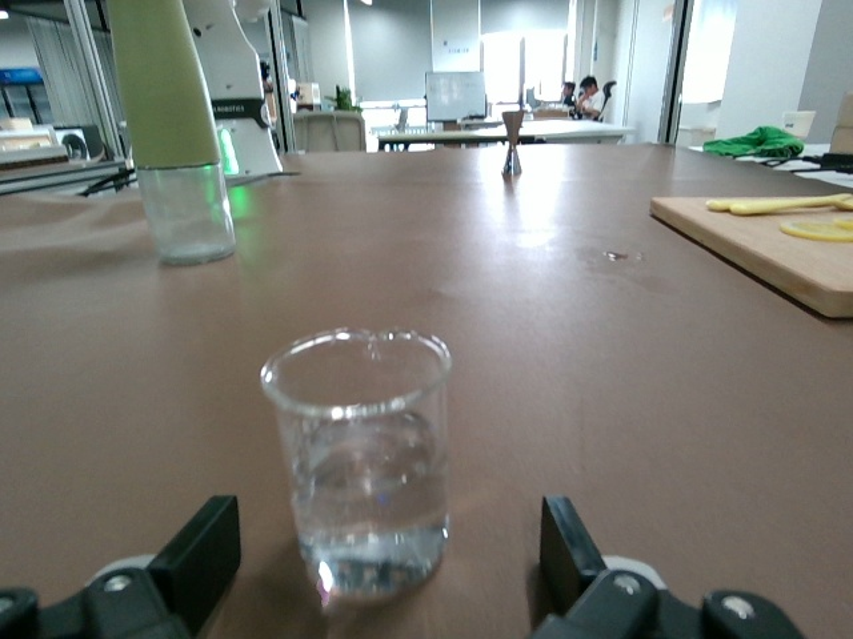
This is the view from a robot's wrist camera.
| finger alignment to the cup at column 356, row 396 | Left by 1.3 cm; up by 3.6 cm. |
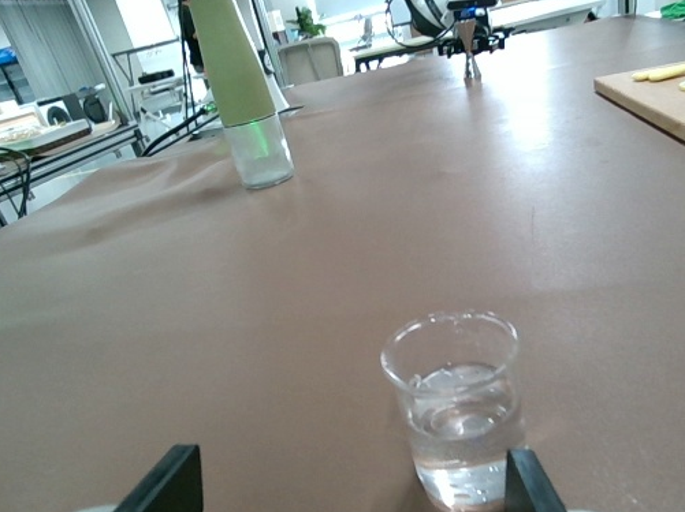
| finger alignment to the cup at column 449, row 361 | Right by 3.9 cm; up by 0.1 cm. |
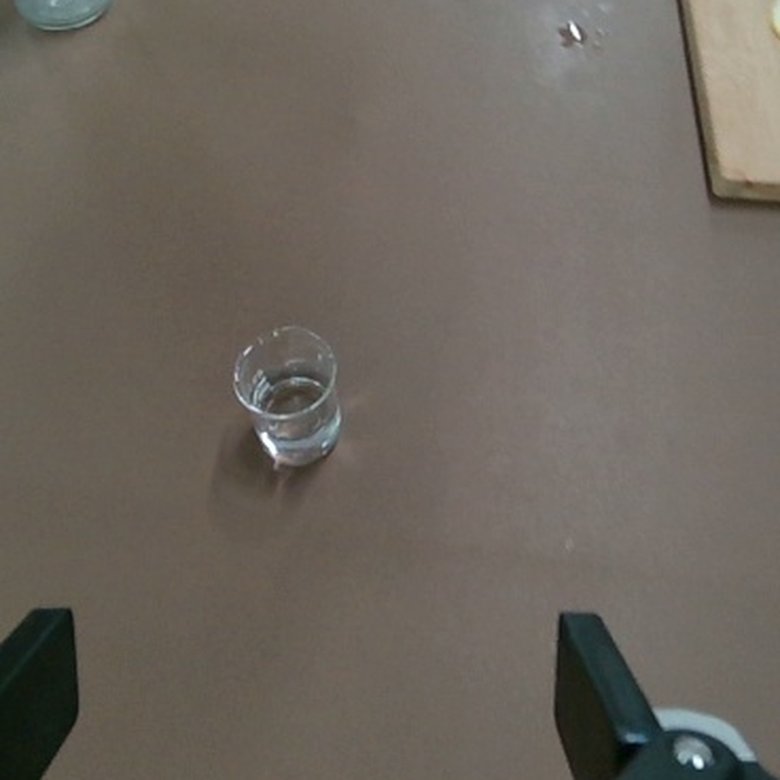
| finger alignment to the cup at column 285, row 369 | Left by 3.8 cm; up by 0.6 cm. |
